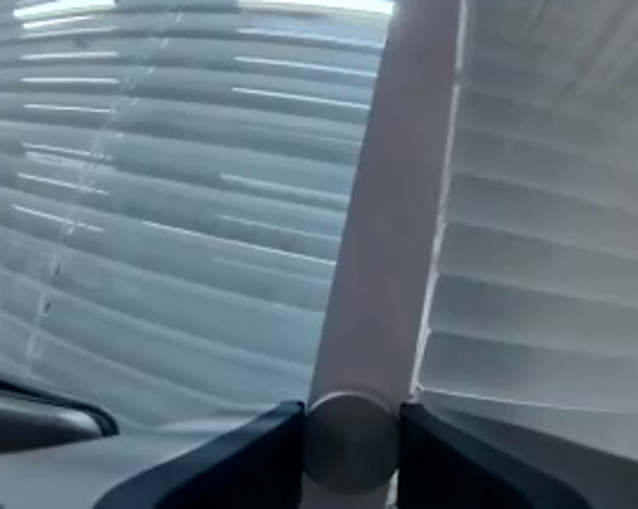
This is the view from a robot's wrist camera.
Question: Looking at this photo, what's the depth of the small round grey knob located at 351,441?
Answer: 10.0 cm.

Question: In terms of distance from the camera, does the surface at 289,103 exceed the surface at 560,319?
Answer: Yes.

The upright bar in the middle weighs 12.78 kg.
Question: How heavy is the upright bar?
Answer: 12.78 kg

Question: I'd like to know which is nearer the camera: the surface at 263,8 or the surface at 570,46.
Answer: The surface at 570,46.

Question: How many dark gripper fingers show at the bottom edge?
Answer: Two

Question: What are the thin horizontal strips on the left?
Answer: Window blind slats

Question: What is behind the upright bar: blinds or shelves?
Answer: Blinds

